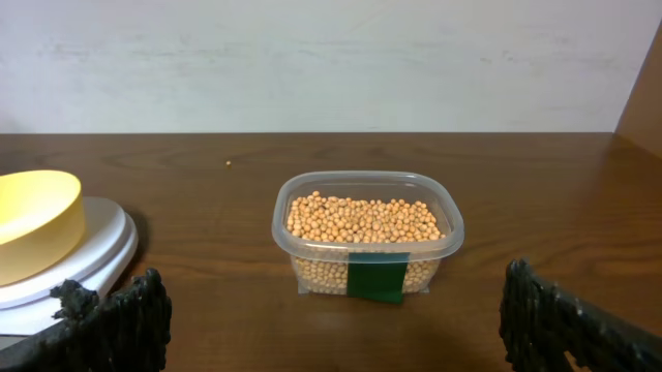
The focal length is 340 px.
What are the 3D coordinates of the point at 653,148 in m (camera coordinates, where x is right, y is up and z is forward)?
(0.553, 0.061, 0.566)

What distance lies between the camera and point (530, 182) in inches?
18.69

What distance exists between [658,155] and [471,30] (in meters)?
0.377

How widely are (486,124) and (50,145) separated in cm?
78.2

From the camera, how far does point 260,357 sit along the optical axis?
0.827 feet

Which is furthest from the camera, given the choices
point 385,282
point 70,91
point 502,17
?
point 70,91

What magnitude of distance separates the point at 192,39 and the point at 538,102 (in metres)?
0.609

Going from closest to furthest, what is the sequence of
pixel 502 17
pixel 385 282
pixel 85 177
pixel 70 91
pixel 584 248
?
pixel 385 282 → pixel 584 248 → pixel 85 177 → pixel 502 17 → pixel 70 91

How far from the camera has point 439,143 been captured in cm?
58.7

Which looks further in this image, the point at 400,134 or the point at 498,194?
the point at 400,134

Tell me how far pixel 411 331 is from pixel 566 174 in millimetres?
391

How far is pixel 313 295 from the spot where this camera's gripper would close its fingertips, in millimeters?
216

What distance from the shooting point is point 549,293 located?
2.91 inches

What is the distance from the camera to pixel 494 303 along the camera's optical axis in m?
0.292

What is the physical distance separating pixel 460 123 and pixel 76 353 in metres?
0.648

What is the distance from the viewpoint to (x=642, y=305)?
290 millimetres

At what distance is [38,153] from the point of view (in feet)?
1.805

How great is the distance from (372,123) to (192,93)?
0.322 m

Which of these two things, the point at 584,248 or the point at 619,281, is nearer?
the point at 619,281

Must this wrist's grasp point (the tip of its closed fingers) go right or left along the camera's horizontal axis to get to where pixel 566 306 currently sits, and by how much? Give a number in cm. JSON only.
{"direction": "right", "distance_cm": 5.0}

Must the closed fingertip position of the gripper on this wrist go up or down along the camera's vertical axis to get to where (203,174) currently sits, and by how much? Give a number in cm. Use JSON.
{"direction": "up", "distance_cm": 5.0}

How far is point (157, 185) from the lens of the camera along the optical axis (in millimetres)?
461

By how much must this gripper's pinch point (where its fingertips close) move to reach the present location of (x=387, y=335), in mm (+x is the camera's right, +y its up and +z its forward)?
(48, -85, 171)

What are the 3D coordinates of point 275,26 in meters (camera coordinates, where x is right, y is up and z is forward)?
(-0.082, 0.250, 0.529)

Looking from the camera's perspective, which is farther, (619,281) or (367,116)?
(367,116)

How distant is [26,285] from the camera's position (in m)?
0.260

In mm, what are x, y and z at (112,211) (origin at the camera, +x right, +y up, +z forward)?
(-225, -28, 348)
